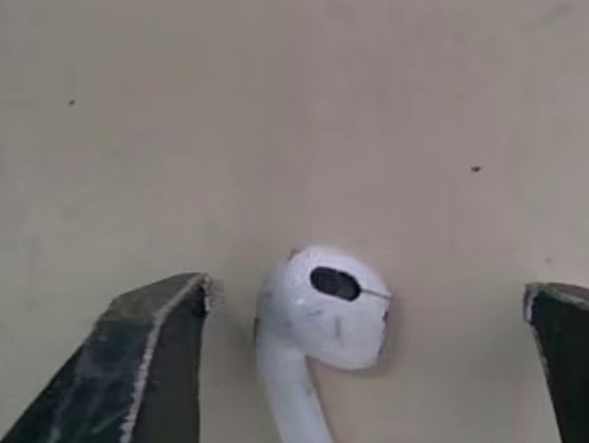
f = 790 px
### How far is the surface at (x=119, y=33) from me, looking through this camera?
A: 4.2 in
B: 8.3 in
A

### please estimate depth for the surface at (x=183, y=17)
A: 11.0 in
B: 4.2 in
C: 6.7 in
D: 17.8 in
B

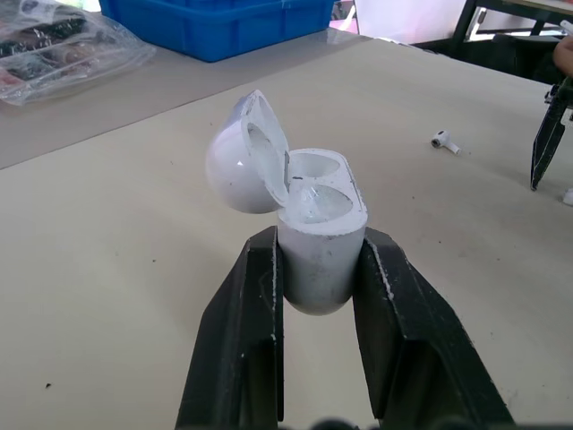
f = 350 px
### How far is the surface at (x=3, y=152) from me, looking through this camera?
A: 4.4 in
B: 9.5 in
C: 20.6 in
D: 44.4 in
B

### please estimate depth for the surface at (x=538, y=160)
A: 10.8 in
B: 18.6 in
A

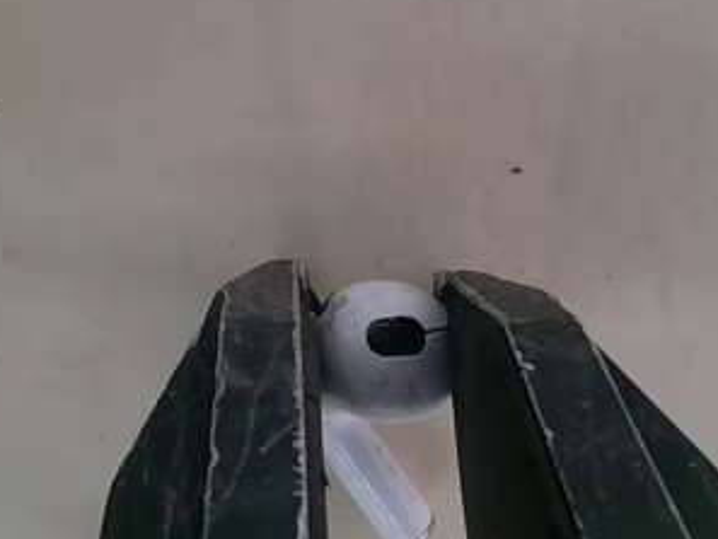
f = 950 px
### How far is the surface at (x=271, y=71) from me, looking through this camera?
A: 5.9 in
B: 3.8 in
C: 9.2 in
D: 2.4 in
B

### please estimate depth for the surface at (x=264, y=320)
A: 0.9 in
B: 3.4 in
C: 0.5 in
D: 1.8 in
B

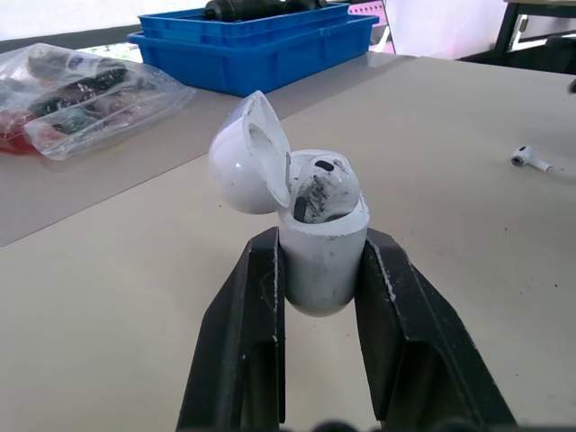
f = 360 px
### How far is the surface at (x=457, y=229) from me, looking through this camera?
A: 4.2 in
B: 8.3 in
B

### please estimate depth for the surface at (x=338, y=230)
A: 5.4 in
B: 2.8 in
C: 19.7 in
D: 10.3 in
B

